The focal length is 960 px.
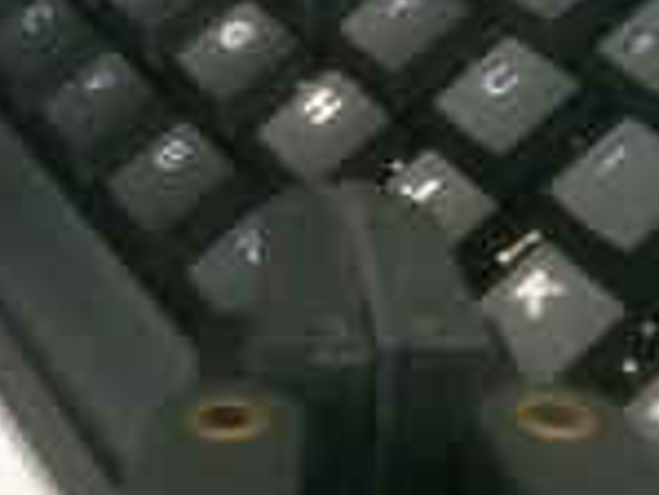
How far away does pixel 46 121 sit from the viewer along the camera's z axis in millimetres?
138

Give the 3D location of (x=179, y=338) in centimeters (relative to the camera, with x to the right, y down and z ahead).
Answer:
(-1.9, 1.1, 11.8)

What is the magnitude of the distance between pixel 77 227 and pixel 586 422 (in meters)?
0.079

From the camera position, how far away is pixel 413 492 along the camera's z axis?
0.255 feet

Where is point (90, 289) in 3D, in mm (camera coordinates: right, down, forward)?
(-31, 5, 124)

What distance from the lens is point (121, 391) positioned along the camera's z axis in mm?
114

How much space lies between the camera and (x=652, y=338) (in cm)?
11.1

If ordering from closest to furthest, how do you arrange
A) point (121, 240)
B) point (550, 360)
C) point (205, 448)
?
point (205, 448) → point (550, 360) → point (121, 240)

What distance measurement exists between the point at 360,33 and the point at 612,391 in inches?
2.28

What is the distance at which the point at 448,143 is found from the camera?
0.125 meters

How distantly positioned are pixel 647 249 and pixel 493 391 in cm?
4.7

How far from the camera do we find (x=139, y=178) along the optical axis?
130mm

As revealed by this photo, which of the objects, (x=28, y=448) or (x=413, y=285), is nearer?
(x=413, y=285)

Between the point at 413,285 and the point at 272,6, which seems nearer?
the point at 413,285

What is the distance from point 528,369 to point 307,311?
0.122ft

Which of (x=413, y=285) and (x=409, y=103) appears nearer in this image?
(x=413, y=285)

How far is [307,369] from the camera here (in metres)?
0.075

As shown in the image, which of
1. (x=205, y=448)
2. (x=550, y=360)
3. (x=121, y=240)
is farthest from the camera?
(x=121, y=240)

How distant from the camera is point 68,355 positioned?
12.1 cm

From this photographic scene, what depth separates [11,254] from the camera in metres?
0.130

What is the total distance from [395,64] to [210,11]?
3.3cm

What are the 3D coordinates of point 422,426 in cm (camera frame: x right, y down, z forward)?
(0.7, 1.4, 7.7)
